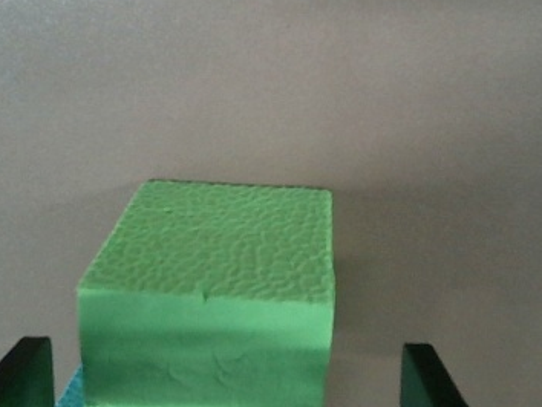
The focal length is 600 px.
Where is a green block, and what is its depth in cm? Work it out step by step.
Pixel: (207, 349)
Endpoints: (79, 328), (329, 344)
Apparent size = √((329 - 79)² + (344 - 328)²) = 251 px
True size ≈ 5.8 cm
Depth = focal length × true size / apparent size = 600 × 5.8 / 251 = 13.9 cm
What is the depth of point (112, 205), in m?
0.196
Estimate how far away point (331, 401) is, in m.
0.215
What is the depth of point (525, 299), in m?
0.192
